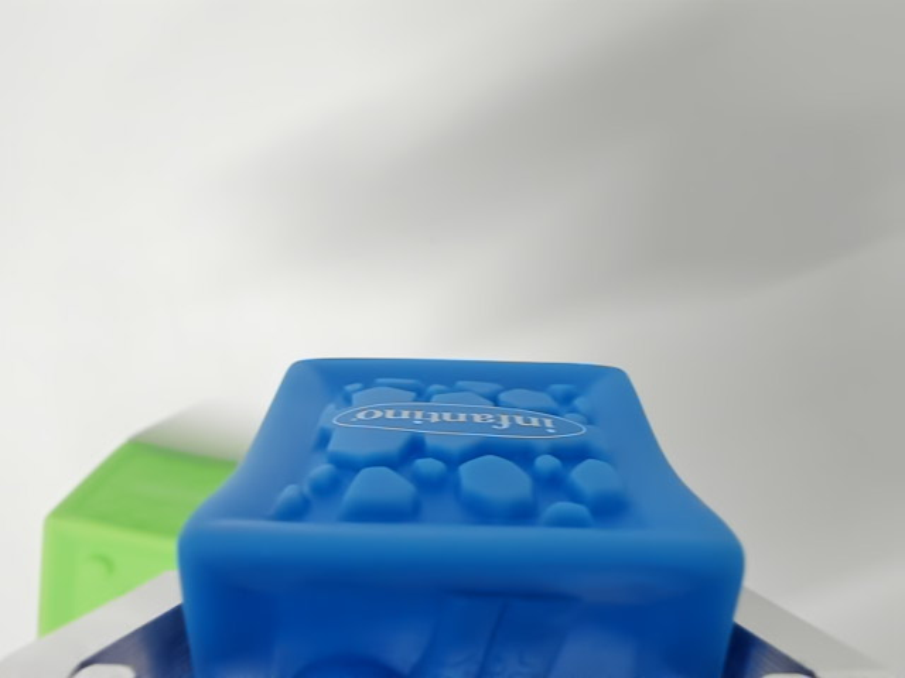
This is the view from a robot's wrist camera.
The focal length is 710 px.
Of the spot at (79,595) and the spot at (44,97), the spot at (79,595) is higher.
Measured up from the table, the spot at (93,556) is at 51mm.
